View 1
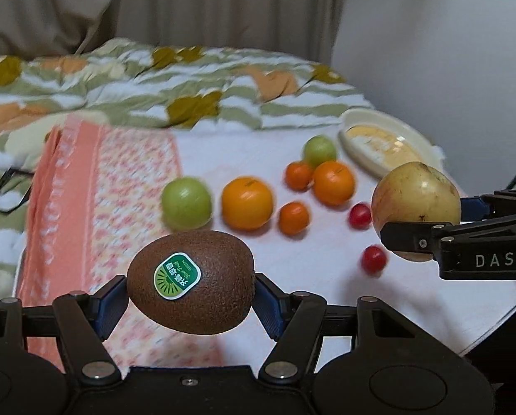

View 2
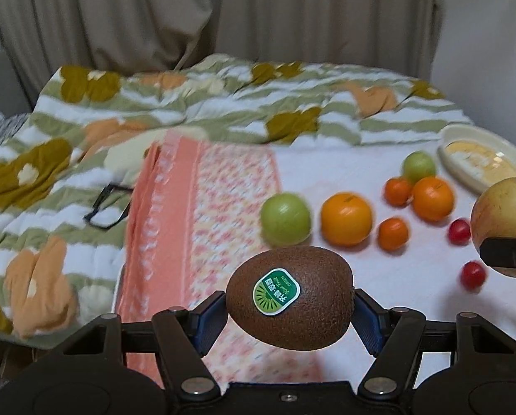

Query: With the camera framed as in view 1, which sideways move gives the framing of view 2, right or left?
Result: Left.
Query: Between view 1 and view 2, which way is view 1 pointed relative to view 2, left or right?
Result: Right.
